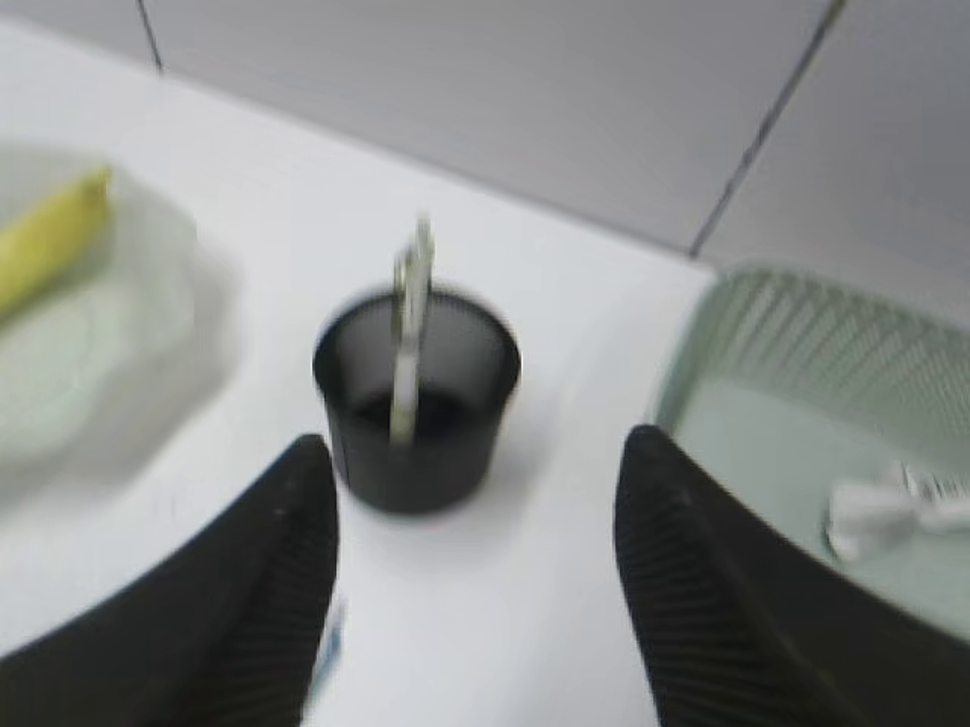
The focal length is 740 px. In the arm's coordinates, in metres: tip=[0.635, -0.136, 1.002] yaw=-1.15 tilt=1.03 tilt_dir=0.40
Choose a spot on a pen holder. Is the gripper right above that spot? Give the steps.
Pen holder: at (470, 352)
Where the gripper would land: (452, 709)
Error right in the image ≈ 0.006 m
Error up in the image ≈ 0.136 m
Image right, in the arm's axes = (cos(yaw), sin(yaw)) = (cos(-1.15), sin(-1.15)) = (0.408, -0.913)
Image up, in the arm's axes = (-sin(yaw), cos(yaw)) = (0.913, 0.408)
Move = error right * image right + error up * image up = 0.006 * (0.408, -0.913) + 0.136 * (0.913, 0.408) = (0.127, 0.050) m
Goal = tip + move = (0.635, -0.136) + (0.127, 0.050) = (0.762, -0.086) m
Distance to move = sqrt(0.127^2 + 0.050^2) = 0.136 m
Lined up (within 0.02 m)? 0.136 >= 0.02, so no
